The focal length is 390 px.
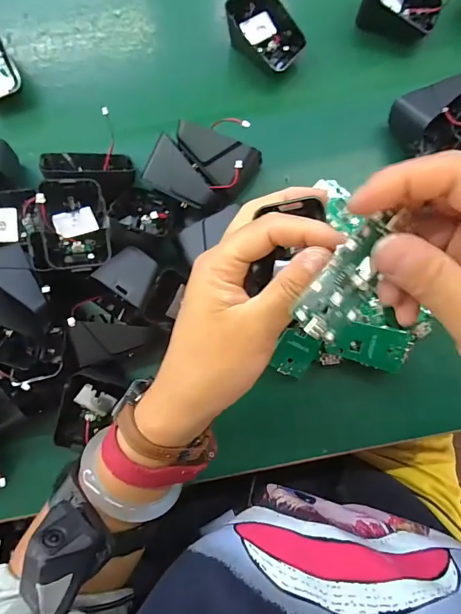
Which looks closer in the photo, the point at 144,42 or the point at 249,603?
the point at 249,603

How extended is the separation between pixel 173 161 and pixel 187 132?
2.7 centimetres

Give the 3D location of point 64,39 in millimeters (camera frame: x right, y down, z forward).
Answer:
(-155, -251, 375)

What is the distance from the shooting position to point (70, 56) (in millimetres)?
373

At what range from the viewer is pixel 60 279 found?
306 mm

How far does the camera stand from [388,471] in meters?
0.44

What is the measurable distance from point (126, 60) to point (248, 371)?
32.6 centimetres

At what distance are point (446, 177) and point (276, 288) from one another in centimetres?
8.3

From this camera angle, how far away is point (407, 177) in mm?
145

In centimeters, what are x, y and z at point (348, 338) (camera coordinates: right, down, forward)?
(9.4, 2.5, 30.8)

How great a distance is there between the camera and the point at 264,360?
0.20m

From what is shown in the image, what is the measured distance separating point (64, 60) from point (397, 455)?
1.760ft

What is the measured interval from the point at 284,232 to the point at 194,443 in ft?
0.43

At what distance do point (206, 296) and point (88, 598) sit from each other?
22.6 centimetres

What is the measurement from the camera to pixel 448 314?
151 millimetres

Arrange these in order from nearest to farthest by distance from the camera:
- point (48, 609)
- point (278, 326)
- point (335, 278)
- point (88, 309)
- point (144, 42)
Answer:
point (335, 278) < point (278, 326) < point (48, 609) < point (88, 309) < point (144, 42)

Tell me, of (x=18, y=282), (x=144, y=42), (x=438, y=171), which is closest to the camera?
(x=438, y=171)

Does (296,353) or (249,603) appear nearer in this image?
(249,603)

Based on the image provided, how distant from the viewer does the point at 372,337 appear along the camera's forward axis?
0.985 feet

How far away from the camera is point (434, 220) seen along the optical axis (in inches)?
6.89

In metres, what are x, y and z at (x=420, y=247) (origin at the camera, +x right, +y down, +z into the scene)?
(0.076, -0.024, 0.155)

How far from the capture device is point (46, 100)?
0.37m

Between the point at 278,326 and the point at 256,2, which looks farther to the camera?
the point at 256,2
